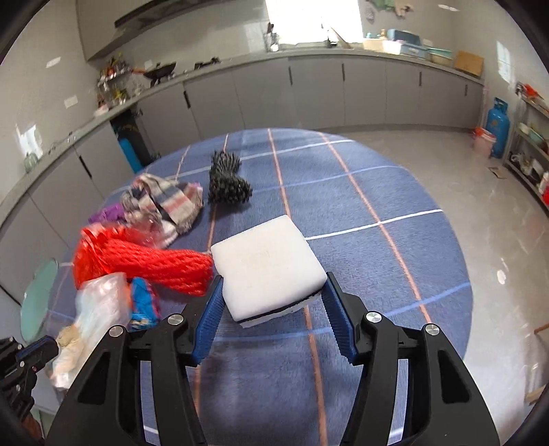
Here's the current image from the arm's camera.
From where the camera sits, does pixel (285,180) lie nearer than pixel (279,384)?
No.
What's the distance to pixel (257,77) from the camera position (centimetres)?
129.7
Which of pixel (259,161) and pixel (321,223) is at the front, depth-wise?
pixel (321,223)
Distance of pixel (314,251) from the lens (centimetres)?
19.2
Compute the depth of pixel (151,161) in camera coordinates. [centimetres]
166.4
